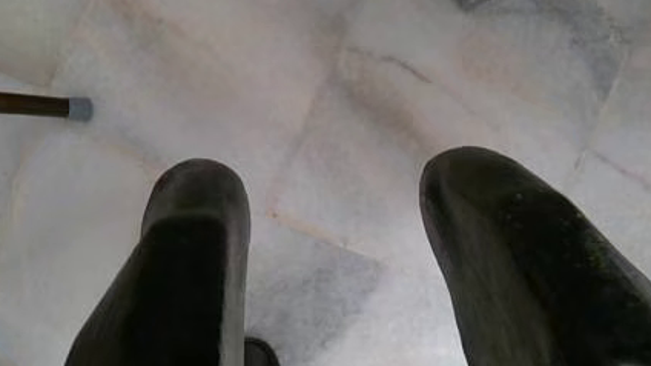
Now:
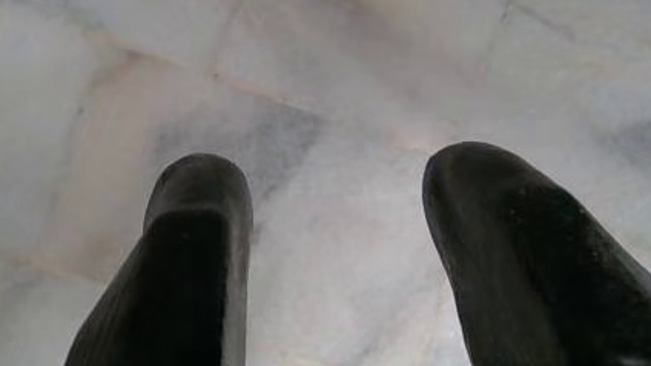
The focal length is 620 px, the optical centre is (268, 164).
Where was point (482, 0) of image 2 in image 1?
[554, 145]
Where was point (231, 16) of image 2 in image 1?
[291, 153]
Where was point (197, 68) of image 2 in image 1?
[255, 207]
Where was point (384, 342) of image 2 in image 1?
out of view
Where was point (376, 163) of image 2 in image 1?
[438, 315]
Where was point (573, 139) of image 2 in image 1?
hidden
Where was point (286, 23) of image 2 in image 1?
[348, 163]
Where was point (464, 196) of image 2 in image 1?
on the gripper
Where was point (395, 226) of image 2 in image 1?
out of view
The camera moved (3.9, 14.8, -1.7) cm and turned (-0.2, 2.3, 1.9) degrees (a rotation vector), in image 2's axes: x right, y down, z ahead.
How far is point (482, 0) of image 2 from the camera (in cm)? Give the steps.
In image 1: (554, 145)
Lens distortion: small
Corrected for the turn = (554, 145) rotated by (0.2, -2.3, -1.9) degrees = (524, 134)
Disparity in y = 134 - 0 = 134 px
Pixels from centre = 134 - 164 = -30 px
Depth = (focal length * move down - pixels from centre * move ahead) / disparity = (620 * 14.8 - (-30) * (-1.7)) / 134 = (9176 - 51) / 134 = 9125 / 134 = 68.1 cm
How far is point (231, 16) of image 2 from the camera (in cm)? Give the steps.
In image 1: (291, 153)
Lens distortion: small
Corrected for the turn = (291, 153) rotated by (0.2, -2.3, -1.9) degrees = (266, 150)
Disparity in y = 150 - 16 = 134 px
Pixels from centre = 150 - 164 = -14 px
Depth = (focal length * move down - pixels from centre * move ahead) / disparity = (620 * 14.8 - (-14) * (-1.7)) / 134 = (9176 - 23.8) / 134 = 9152.2 / 134 = 68.3 cm
